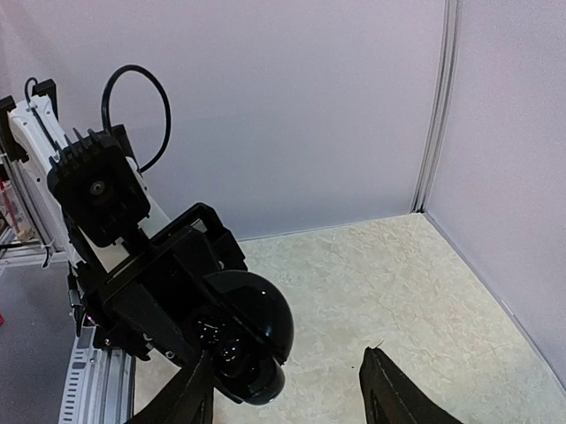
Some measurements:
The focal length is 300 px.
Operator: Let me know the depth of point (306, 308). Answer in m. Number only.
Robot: 0.531
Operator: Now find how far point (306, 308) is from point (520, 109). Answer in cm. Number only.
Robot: 55.8
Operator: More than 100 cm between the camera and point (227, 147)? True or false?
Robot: false
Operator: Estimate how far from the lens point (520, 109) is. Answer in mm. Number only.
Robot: 424
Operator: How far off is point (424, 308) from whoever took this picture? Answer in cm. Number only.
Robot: 51.3
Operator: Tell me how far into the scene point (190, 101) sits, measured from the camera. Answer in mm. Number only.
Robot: 544
